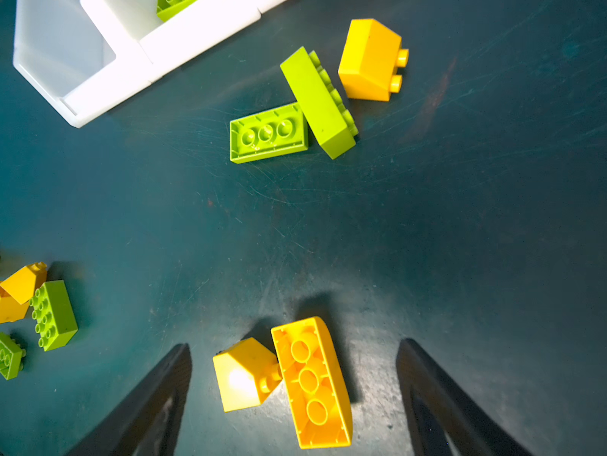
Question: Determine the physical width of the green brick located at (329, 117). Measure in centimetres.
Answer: About 2.4 cm.

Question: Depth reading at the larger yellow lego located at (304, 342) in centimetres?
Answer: It's roughly 16.2 cm from the lens.

